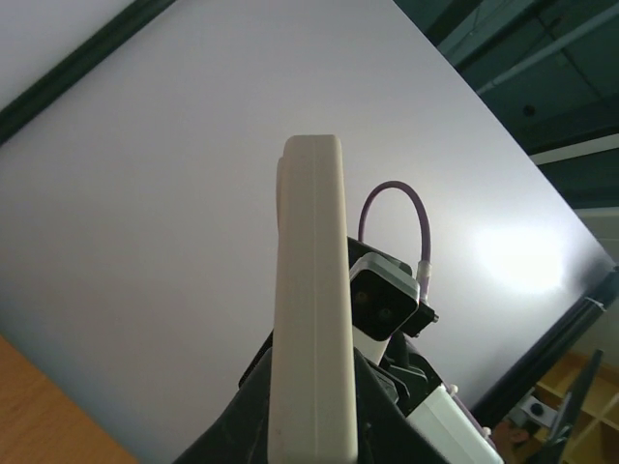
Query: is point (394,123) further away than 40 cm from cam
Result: Yes.
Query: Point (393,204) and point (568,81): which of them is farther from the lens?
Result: point (568,81)
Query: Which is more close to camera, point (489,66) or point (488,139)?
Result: point (488,139)
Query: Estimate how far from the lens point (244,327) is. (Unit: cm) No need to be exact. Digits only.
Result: 73
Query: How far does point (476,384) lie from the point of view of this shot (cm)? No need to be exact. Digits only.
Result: 79
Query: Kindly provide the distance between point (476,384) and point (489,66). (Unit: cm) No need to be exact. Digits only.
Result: 345
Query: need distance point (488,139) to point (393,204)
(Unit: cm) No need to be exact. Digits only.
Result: 25
